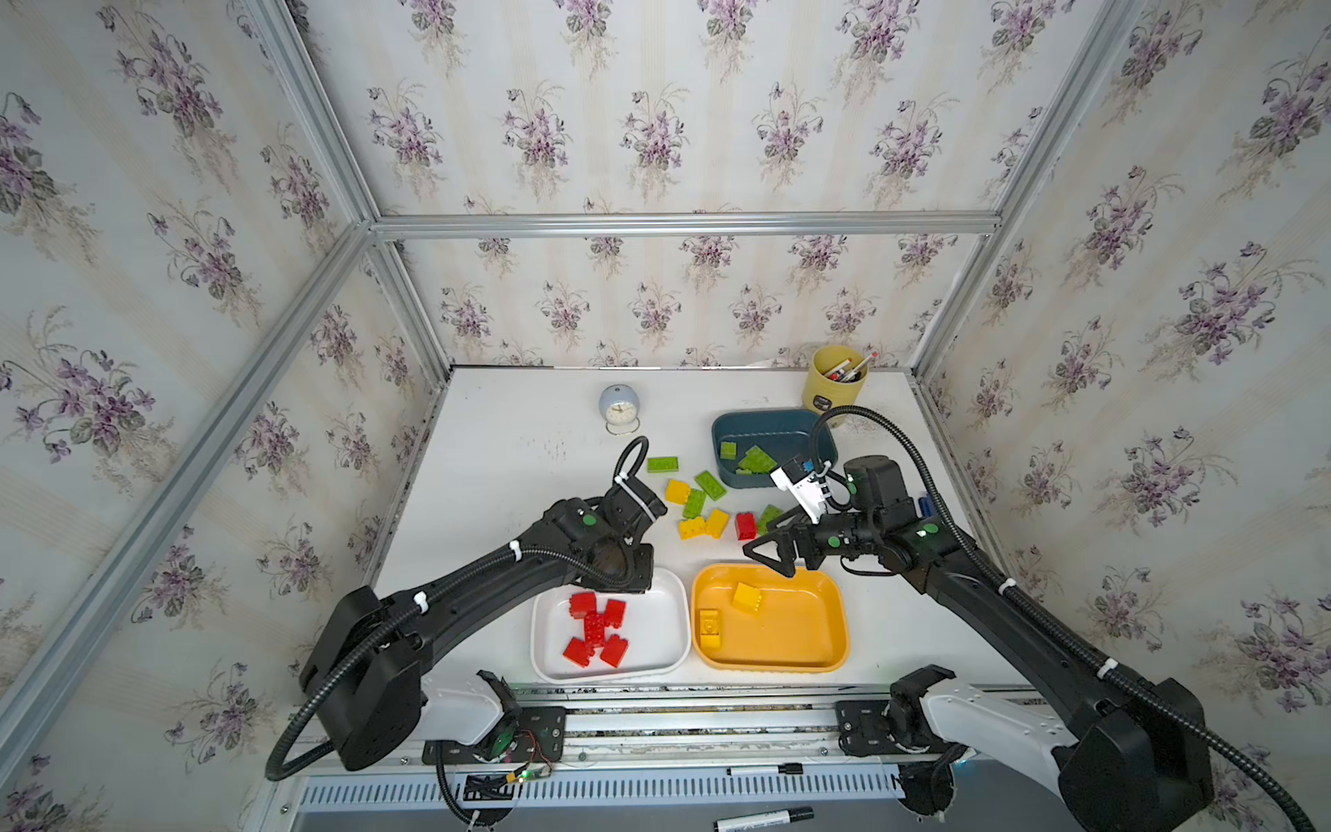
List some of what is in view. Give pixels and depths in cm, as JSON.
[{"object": "yellow curved lego brick", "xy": [710, 615], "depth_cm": 84.5}]
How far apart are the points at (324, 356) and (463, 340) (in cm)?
38.0
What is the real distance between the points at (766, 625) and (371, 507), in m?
0.766
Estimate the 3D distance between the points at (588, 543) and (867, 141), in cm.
86.4
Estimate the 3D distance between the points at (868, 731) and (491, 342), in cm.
108.3
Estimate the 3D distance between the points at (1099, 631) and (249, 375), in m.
1.303
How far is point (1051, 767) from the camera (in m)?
0.468
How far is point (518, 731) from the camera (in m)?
0.735
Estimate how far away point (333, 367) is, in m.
0.887
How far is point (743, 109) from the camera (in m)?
0.886
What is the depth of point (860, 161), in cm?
94.4
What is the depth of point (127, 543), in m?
0.518
